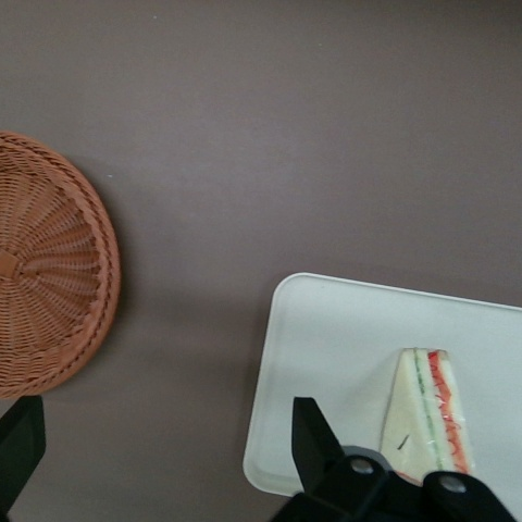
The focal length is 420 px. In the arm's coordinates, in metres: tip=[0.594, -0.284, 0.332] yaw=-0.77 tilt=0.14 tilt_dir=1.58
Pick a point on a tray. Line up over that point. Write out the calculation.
Tray: at (330, 349)
Where the gripper would land: (219, 292)
Offset right in the picture ≈ 0.126 m
Offset up in the picture ≈ -0.066 m
Picture right, in the arm's axes = (cos(yaw), sin(yaw)) = (cos(-0.77), sin(-0.77)) = (0.718, -0.696)
Picture up, in the arm's axes = (-sin(yaw), cos(yaw)) = (0.696, 0.718)
Move = offset right * picture right + offset up * picture up = 0.126 * (0.718, -0.696) + (-0.066) * (0.696, 0.718) = (0.045, -0.135) m
Target = tip + move = (0.594, -0.284) + (0.045, -0.135) = (0.639, -0.419) m
Length of the move = sqrt(0.045^2 + (-0.135)^2) = 0.142 m
Already lined up (within 0.02 m)? 0.142 >= 0.02, so no
